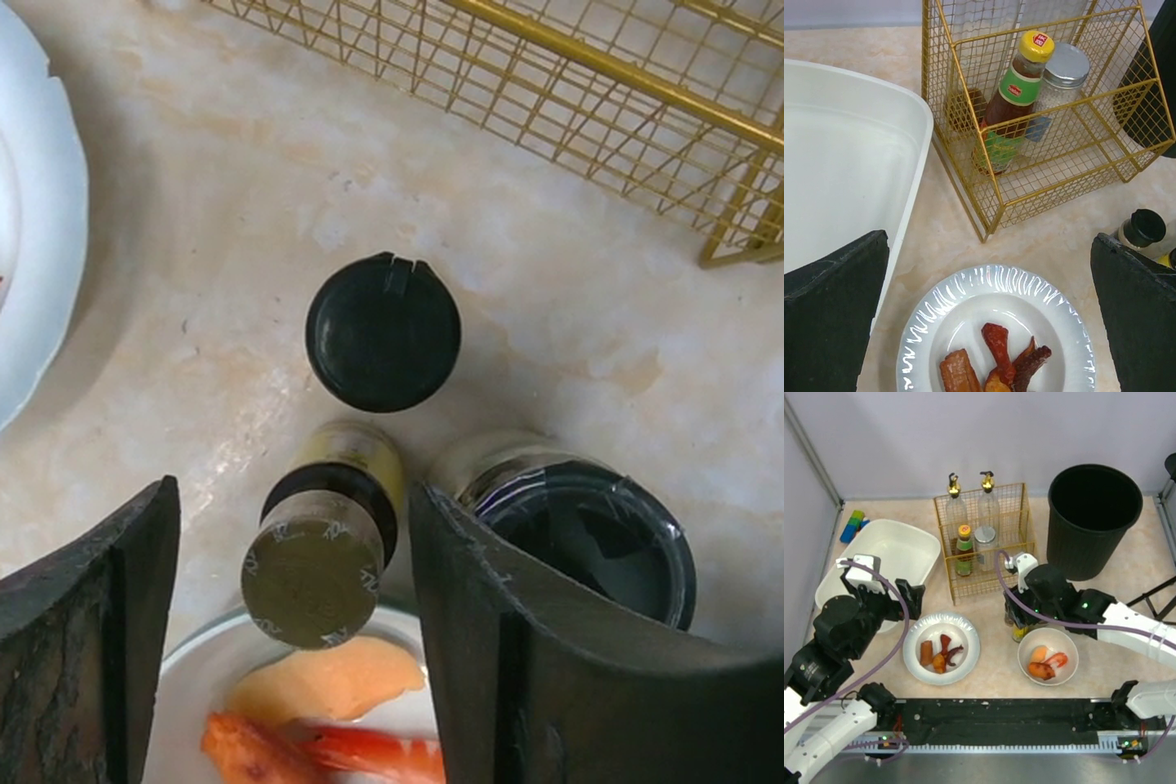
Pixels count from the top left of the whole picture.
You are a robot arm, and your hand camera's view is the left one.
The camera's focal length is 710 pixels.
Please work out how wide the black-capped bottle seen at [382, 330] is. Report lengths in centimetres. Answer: 4.1 centimeters
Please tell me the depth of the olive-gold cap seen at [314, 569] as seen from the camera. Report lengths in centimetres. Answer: 13.9 centimeters
